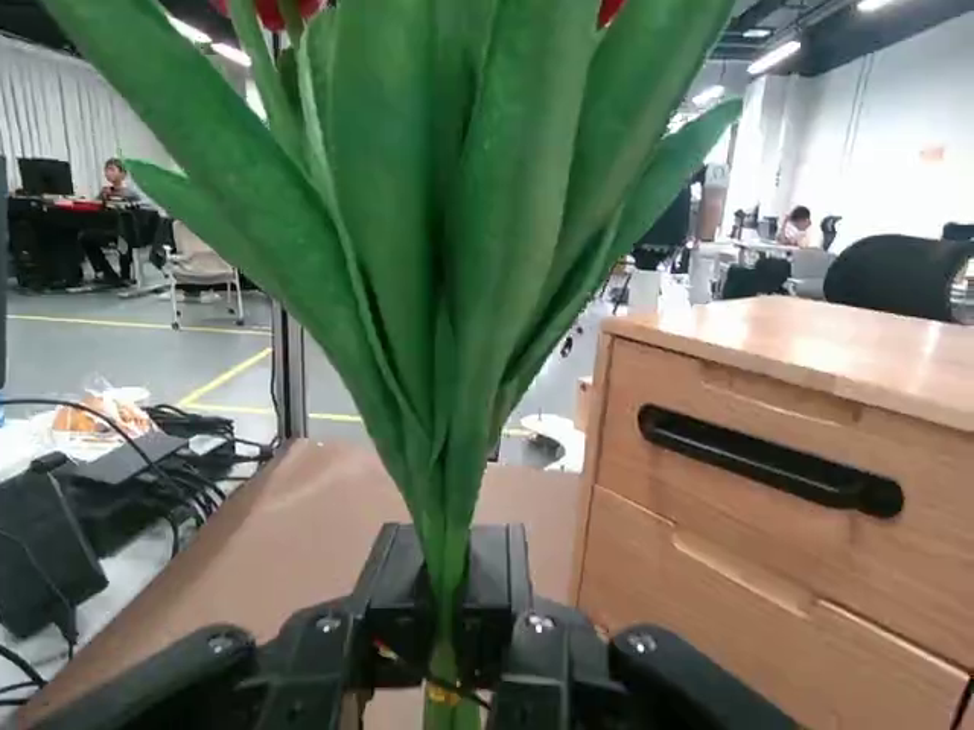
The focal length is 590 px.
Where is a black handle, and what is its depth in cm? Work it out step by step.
Position in the image: (769, 461)
Endpoints: (638, 423), (901, 506)
Apparent size = √((901 − 638)² + (506 − 423)²) = 276 px
Actual size ≈ 19.6 cm
Depth = focal length × actual size / apparent size = 590 × 19.6 / 276 = 41.9 cm
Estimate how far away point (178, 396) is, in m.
3.257
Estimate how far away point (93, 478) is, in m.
0.714
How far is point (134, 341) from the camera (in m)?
4.202
